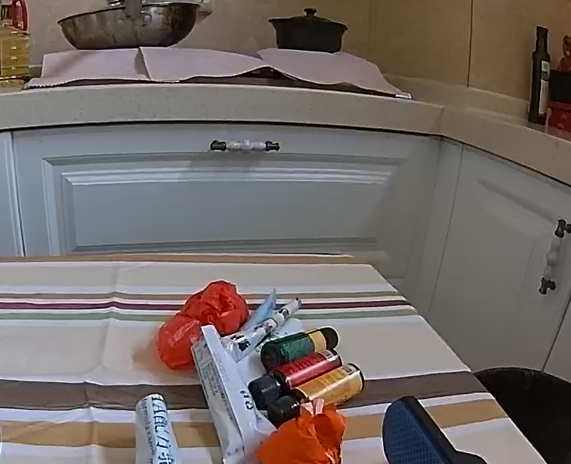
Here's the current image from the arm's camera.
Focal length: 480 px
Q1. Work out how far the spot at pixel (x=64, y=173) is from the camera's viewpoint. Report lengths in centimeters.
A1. approx. 72.4 centimeters

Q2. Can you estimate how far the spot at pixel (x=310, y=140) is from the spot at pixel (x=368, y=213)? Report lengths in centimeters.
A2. approx. 19.6 centimeters

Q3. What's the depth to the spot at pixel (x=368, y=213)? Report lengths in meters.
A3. approx. 0.934 meters

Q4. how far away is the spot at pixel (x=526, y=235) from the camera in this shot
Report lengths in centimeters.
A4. approx. 72.2 centimeters

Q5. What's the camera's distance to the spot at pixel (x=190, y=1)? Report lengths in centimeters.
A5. approx. 113.4 centimeters

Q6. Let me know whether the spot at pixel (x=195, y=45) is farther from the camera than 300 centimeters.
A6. no

